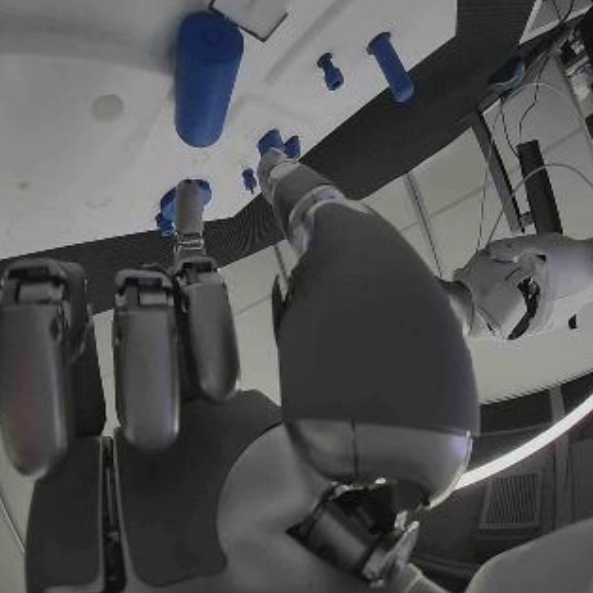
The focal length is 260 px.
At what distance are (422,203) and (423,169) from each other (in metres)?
0.139

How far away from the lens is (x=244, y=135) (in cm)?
20.3

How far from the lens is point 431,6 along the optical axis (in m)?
0.141

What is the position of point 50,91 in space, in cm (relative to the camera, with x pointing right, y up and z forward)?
(-11.5, 7.6, 6.4)

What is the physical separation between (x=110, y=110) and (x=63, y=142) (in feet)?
0.120

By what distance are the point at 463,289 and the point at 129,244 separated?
46.6 centimetres

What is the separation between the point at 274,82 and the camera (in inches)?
6.19

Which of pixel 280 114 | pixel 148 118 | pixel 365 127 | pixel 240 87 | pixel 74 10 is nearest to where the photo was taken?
pixel 74 10

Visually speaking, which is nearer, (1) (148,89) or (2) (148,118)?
(1) (148,89)

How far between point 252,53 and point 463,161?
130.7 centimetres

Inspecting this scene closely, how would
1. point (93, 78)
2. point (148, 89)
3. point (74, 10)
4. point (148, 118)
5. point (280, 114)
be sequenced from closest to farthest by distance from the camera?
1. point (74, 10)
2. point (93, 78)
3. point (148, 89)
4. point (148, 118)
5. point (280, 114)

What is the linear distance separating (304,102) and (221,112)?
0.369 feet

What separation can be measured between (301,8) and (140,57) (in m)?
0.093

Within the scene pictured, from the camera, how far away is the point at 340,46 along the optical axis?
14.6 centimetres

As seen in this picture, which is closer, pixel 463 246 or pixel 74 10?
pixel 74 10

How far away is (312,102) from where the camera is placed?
20.4 cm

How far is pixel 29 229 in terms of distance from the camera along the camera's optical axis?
132 mm

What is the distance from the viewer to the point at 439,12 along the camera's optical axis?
15.0 cm

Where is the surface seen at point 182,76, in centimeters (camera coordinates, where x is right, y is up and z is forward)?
(-5.2, 8.3, 9.2)

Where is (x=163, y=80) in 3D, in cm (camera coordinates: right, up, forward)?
(-7.0, 9.4, 10.3)

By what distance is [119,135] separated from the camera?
0.393ft

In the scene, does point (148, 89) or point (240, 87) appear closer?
point (148, 89)

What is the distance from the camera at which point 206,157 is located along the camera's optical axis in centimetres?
20.9
